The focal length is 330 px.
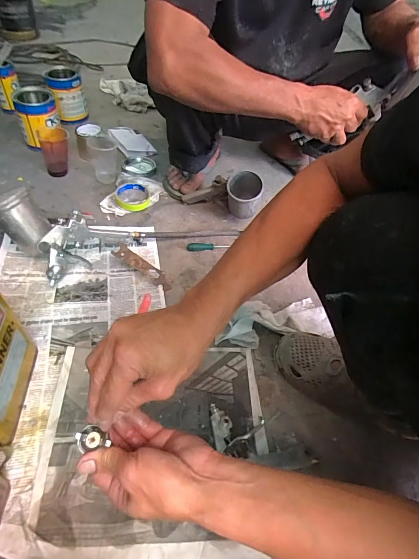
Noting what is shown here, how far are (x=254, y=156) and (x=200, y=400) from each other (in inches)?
32.15

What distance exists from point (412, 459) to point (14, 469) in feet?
1.97

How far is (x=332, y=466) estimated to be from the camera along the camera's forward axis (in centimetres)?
51.2

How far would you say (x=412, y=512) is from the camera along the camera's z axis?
0.24 m

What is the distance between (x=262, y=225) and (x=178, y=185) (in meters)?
0.62

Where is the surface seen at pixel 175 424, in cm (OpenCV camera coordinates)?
(-5.3, 22.8, 52.3)

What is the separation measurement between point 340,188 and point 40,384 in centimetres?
52.5

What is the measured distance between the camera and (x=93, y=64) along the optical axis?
144.1cm

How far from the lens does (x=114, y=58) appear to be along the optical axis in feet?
5.06

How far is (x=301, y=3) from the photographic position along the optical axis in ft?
2.12

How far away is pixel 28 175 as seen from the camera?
904 mm

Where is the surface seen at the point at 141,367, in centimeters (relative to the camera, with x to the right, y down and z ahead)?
(-5.7, 7.3, 27.5)

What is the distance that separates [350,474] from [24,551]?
1.464 feet

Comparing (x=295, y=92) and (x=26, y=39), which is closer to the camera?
(x=295, y=92)

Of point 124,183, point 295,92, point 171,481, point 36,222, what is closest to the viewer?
point 171,481

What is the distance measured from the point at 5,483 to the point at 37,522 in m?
0.07

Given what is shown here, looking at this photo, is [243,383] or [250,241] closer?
[250,241]

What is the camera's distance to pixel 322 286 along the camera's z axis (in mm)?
342

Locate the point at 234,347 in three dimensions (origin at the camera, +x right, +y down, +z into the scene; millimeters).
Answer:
(48, 128, 621)

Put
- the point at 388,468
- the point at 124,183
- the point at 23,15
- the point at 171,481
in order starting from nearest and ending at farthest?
the point at 171,481 → the point at 388,468 → the point at 124,183 → the point at 23,15

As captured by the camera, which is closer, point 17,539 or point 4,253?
point 17,539

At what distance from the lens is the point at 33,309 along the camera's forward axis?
620mm

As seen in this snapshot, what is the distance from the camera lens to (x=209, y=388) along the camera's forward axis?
0.57 m
